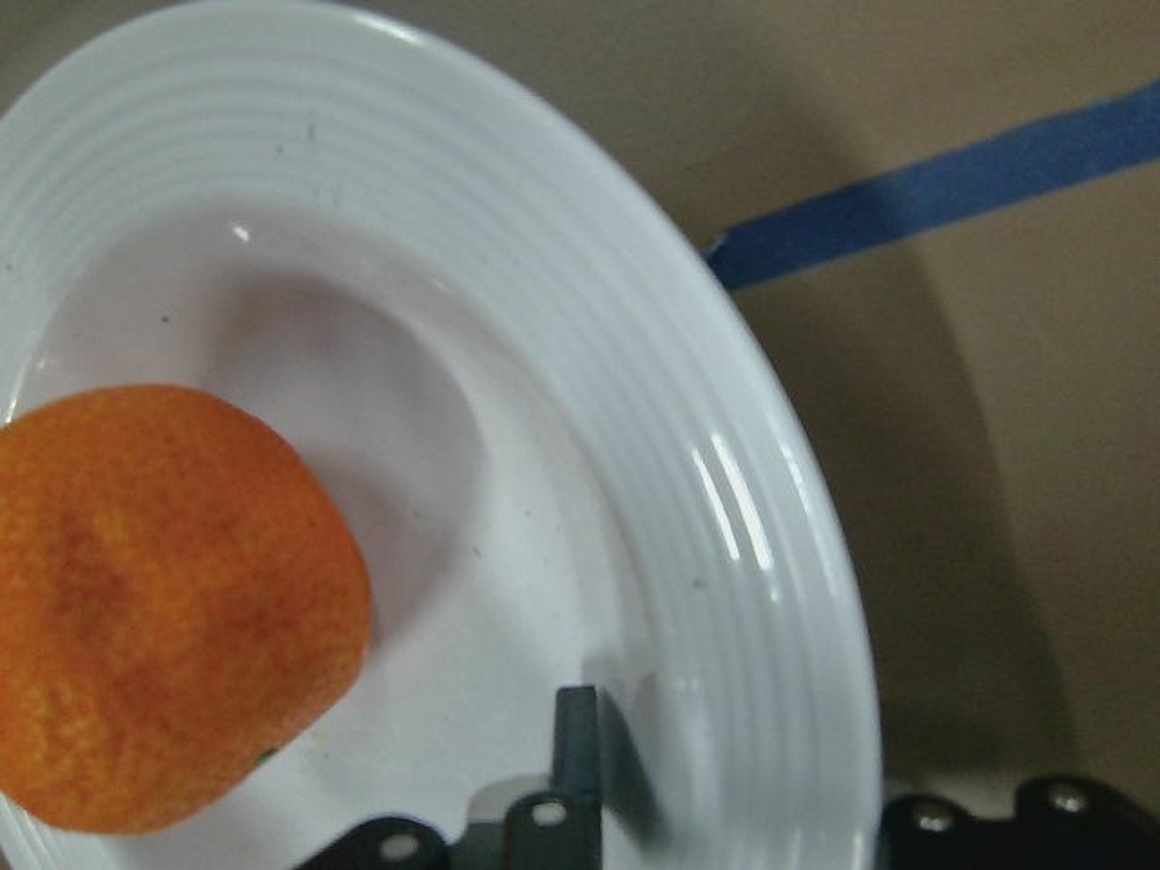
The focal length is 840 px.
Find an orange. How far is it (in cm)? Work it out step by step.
Pixel: (187, 589)
Edge pixels: (184, 388), (184, 816)
Size in the image = 816 - 388 = 428 px
Physical size ≈ 7.1 cm
Distance = focal length × physical size / size in the image = 840 × 7.1 / 428 = 13.9 cm
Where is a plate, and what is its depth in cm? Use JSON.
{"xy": [296, 209], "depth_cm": 13.9}
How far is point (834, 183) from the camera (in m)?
0.127
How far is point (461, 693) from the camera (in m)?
0.167
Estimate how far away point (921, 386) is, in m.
0.126
